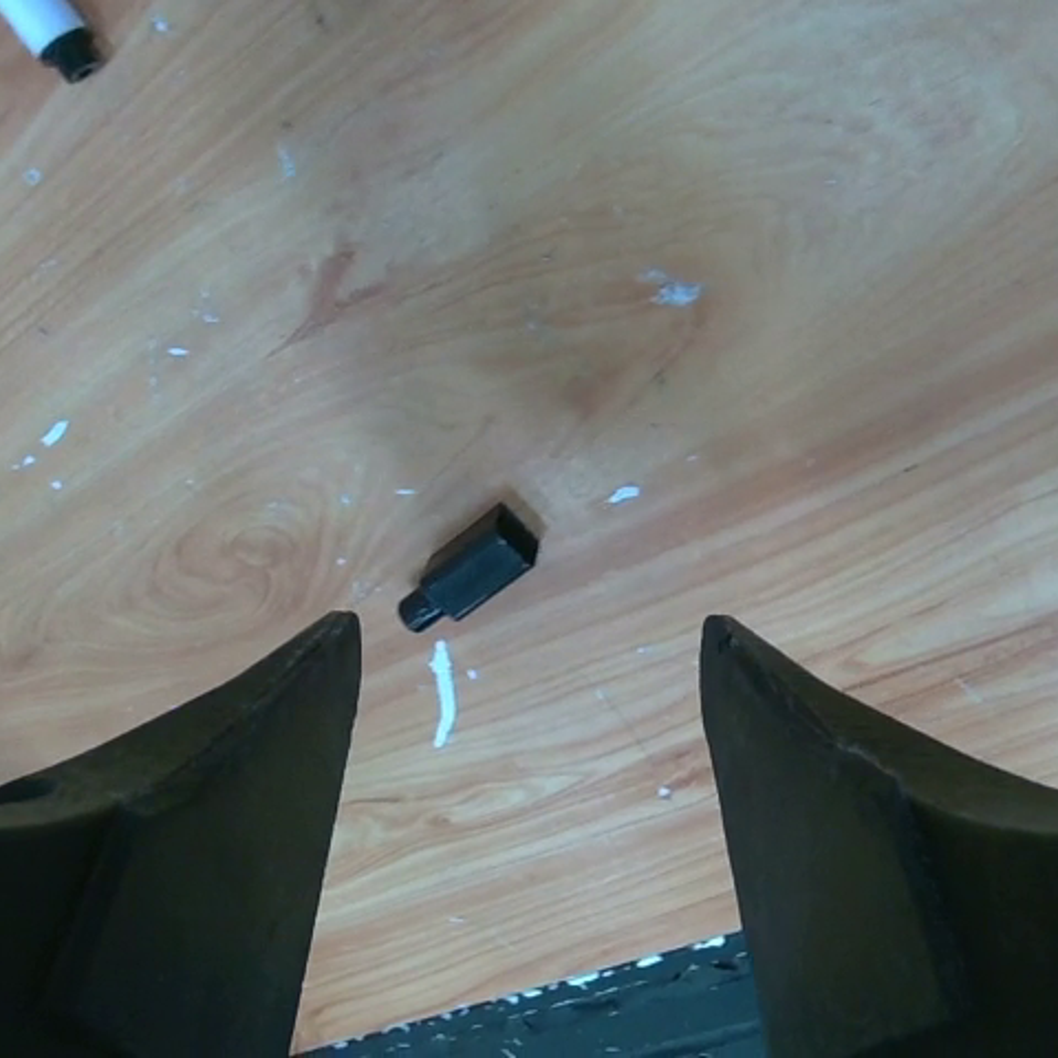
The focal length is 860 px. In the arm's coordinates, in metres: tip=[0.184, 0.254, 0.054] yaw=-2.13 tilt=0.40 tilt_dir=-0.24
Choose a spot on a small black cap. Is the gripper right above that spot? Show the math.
Small black cap: pixel (73, 56)
Spot straight below the gripper: (525, 542)
Error right in the image ≈ -0.077 m
Error up in the image ≈ 0.090 m
Image right, in the arm's axes = (cos(yaw), sin(yaw)) = (cos(-2.13), sin(-2.13)) = (-0.531, -0.848)
Image up, in the arm's axes = (-sin(yaw), cos(yaw)) = (0.848, -0.531)
Move = error right × image right + error up × image up = -0.077 × (-0.531, -0.848) + 0.090 × (0.848, -0.531) = (0.117, 0.018) m
Target = tip + move = (0.184, 0.254) + (0.117, 0.018) = (0.301, 0.272) m
Length of the move = √(0.117² + 0.018²) = 0.118 m
Lined up (within 0.02 m)? 0.118 ≥ 0.02, so no
